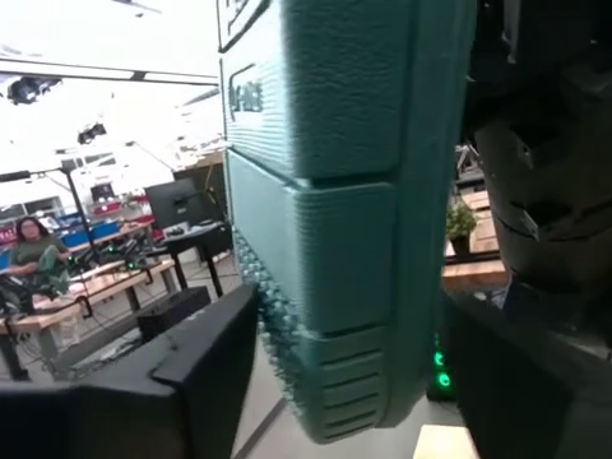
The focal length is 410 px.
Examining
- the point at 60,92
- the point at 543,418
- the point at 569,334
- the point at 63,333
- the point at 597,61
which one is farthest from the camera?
the point at 60,92

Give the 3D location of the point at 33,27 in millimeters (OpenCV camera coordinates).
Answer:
(-2032, -1511, 3118)

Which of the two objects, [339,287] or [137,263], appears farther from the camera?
[137,263]

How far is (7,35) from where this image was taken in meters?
3.101

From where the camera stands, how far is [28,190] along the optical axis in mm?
4171

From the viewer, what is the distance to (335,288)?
0.254ft

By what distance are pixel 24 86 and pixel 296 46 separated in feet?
16.909

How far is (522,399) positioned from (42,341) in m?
3.686

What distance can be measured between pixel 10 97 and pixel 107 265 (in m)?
2.016

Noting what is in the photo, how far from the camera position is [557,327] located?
0.785 ft

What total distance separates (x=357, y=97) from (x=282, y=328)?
0.174 feet

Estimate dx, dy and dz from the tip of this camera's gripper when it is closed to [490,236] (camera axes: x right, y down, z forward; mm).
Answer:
(761, 10, 1599)

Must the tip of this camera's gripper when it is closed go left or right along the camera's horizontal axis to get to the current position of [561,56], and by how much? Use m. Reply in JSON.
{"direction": "right", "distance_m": 0.066}

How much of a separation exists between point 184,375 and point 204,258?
440.3cm

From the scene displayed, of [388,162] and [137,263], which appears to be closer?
[388,162]

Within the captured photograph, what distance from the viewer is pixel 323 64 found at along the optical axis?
0.063 m

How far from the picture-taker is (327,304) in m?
0.078

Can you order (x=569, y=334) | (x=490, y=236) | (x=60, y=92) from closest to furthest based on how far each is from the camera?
(x=569, y=334) → (x=490, y=236) → (x=60, y=92)

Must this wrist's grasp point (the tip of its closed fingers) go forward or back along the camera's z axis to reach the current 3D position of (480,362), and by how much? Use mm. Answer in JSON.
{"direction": "back", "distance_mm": 29}

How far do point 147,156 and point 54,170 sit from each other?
93.4cm

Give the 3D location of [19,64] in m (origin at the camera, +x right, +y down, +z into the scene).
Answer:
(-2.286, -1.320, 3.336)

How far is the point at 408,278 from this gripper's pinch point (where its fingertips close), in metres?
0.032

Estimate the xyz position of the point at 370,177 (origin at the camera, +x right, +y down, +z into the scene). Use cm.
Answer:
(1.1, -0.9, 7.1)

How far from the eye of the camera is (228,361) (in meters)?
0.080

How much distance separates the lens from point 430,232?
7.6cm

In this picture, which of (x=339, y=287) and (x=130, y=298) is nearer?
(x=339, y=287)

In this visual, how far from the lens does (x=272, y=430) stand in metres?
2.366
